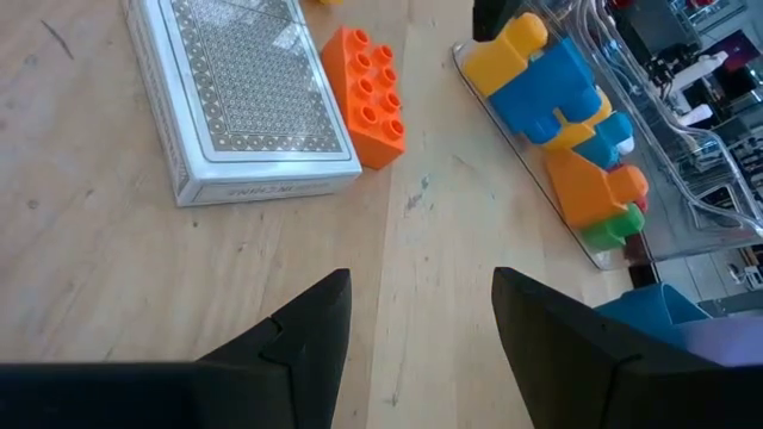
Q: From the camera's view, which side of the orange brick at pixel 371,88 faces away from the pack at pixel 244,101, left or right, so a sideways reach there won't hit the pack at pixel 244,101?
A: Right
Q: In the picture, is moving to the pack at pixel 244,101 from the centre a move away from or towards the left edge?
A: Towards
